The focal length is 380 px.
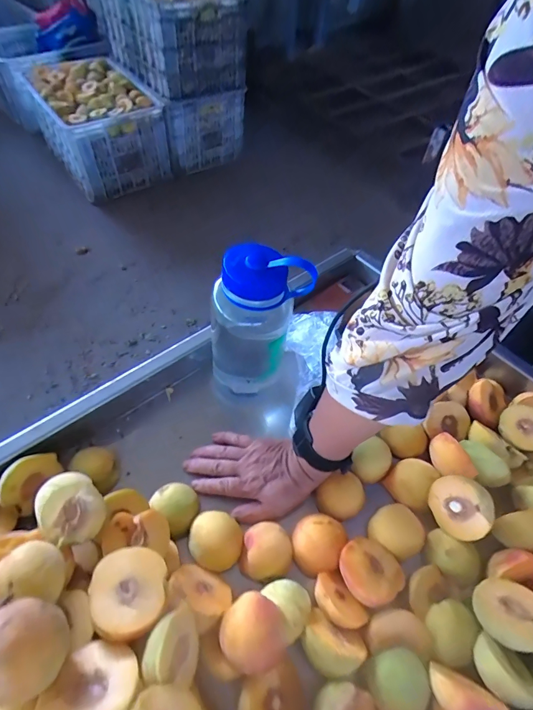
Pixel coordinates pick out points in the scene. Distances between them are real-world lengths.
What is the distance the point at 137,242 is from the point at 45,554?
1.247 meters

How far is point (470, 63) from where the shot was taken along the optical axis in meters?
2.159

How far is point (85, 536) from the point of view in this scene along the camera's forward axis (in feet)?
1.160

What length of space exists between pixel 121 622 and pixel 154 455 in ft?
0.646

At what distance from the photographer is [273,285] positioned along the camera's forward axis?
0.384 m

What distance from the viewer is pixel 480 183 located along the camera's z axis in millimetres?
218

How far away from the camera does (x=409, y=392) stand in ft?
1.003

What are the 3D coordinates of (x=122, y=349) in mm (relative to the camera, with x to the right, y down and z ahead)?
(-388, -16, 1034)

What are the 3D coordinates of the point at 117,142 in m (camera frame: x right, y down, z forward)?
(-0.483, -0.692, 1.249)

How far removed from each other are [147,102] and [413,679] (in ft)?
4.952

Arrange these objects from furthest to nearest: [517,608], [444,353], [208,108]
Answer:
1. [208,108]
2. [517,608]
3. [444,353]

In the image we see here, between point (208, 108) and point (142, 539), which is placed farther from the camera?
point (208, 108)

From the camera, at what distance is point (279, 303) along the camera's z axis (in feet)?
1.314

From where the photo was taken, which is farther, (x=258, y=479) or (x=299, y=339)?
(x=299, y=339)

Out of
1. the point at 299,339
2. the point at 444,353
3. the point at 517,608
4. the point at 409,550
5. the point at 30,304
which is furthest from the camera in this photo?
the point at 30,304

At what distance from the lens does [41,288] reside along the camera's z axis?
1148 millimetres

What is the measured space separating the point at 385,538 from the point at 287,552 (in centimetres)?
11.1

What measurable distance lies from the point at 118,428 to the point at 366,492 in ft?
1.048

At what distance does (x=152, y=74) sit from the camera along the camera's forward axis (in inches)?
49.97

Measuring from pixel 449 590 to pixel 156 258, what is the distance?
1.347m

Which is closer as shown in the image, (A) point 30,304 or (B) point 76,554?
(B) point 76,554

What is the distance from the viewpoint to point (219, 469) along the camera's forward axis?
1.468ft

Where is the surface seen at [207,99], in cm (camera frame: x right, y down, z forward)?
(-21.3, -91.9, 137.7)
